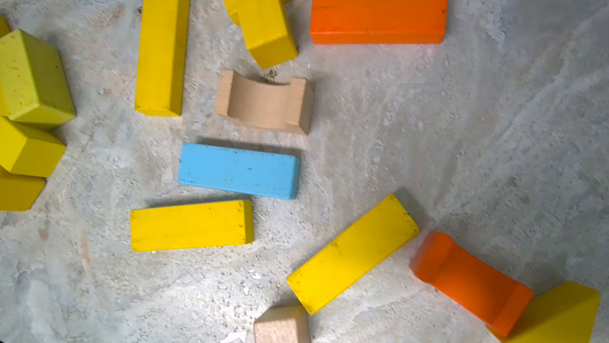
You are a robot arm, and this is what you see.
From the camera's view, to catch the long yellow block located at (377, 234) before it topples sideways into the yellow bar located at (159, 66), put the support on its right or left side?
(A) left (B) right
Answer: (A)
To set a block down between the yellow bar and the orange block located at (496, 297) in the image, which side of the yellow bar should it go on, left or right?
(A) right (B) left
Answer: (A)
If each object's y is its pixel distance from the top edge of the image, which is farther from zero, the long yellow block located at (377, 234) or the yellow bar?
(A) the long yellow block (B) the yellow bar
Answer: (A)
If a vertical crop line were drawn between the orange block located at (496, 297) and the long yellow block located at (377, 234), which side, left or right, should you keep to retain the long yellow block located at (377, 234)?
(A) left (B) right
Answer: (A)
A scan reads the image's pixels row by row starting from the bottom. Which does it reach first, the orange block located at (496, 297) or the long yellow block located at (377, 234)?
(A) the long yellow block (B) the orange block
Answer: (B)
